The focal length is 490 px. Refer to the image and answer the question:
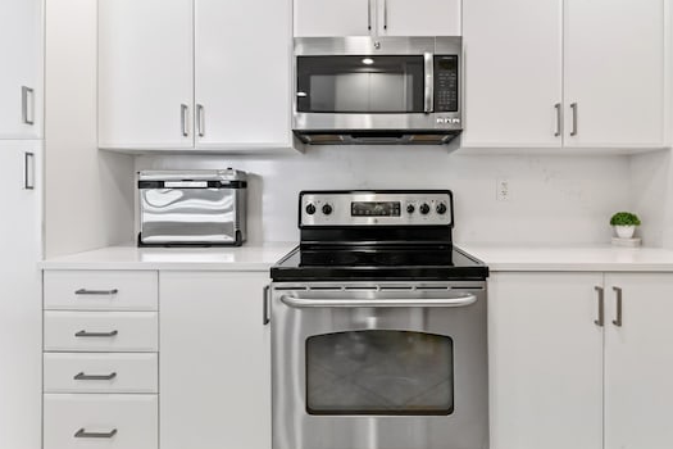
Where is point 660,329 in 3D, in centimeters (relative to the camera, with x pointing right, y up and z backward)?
(111, -36, -164)

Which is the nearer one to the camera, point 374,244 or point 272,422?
point 272,422

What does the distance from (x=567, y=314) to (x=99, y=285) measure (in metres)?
1.65

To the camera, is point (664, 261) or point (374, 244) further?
point (374, 244)

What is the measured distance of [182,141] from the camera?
208 centimetres

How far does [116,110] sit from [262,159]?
65cm

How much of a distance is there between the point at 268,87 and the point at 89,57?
0.74 metres

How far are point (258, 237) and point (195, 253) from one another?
40 centimetres

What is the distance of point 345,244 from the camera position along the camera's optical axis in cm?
221

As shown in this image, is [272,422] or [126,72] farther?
[126,72]

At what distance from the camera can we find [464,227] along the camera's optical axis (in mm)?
2333

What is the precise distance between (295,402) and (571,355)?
0.96 meters

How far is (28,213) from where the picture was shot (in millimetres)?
1853

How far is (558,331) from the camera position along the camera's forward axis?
168 centimetres

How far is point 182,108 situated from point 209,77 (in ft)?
0.55

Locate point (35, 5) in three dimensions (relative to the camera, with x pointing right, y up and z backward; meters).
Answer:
(-1.08, 0.78, -1.81)

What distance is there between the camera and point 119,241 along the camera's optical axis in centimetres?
236

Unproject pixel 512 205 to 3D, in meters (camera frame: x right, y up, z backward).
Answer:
(0.84, 0.09, -2.31)

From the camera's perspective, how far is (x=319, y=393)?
1.72 metres

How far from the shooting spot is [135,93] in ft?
6.87

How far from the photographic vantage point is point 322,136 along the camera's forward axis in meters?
2.13
